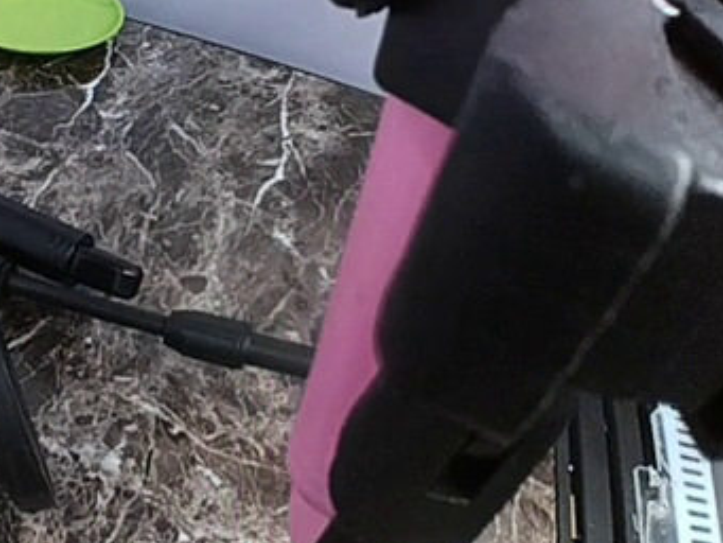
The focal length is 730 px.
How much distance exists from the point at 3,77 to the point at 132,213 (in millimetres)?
185

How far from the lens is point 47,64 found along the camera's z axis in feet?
1.787

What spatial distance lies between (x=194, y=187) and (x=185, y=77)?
5.62 inches

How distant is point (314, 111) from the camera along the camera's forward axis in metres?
0.609

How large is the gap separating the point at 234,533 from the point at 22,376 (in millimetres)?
138

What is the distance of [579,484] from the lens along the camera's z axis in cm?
42.0

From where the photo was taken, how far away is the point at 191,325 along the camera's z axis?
351 millimetres

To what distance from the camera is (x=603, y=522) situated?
15.85 inches

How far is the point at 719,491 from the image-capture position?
44.3cm

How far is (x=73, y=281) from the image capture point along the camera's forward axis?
0.363 metres

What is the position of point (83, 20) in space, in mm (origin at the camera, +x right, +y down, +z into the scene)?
(-248, -225, 593)

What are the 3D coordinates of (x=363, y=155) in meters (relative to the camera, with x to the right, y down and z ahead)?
(0.002, -0.094, 0.588)

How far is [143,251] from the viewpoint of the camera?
1.449 feet

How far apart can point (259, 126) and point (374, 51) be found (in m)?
0.194

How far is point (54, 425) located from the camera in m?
0.341

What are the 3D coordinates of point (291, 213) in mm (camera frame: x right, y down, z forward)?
(-49, -41, 509)

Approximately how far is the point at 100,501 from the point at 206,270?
6.73 inches

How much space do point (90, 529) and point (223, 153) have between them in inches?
12.04
